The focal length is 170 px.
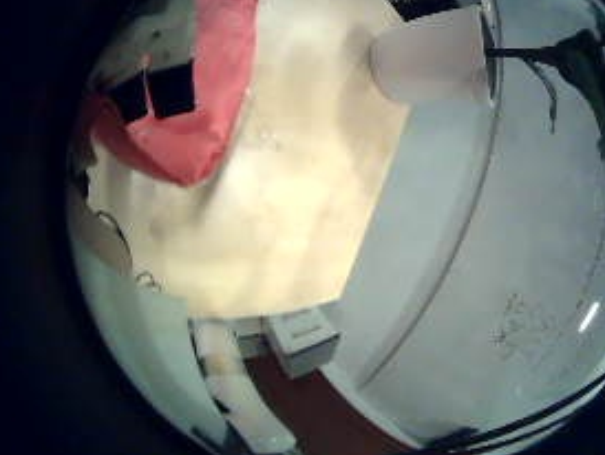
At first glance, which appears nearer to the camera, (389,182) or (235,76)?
(235,76)

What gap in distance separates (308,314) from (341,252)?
3.242ft

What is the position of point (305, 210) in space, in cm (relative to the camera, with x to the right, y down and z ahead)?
(0.5, -2.9, 30.5)

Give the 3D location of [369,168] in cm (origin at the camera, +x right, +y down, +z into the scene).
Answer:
(13.9, -12.4, 31.7)

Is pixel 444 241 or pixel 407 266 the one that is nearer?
pixel 444 241

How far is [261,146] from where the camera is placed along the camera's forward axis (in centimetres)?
22.6

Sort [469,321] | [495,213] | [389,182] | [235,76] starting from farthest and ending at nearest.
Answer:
1. [389,182]
2. [469,321]
3. [495,213]
4. [235,76]

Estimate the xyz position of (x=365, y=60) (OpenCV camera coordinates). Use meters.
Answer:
(0.088, -0.304, 0.192)

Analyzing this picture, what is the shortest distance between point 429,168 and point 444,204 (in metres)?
0.192

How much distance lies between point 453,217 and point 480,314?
46.1 centimetres

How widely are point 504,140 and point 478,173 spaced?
7.79 inches

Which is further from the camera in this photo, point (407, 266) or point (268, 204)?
point (407, 266)

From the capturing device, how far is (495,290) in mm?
346

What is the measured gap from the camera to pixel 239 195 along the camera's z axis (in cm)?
24.8

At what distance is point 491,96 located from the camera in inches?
3.54

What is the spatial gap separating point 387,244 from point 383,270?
156mm

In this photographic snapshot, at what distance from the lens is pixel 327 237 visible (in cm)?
35.5

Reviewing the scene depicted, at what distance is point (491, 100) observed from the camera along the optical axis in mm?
91

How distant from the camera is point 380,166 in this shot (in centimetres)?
32.6

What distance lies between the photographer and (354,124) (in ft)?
0.837

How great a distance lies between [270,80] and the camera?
0.592 ft

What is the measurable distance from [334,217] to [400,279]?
662mm

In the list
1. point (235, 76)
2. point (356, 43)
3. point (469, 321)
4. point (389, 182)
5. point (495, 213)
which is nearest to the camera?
point (235, 76)
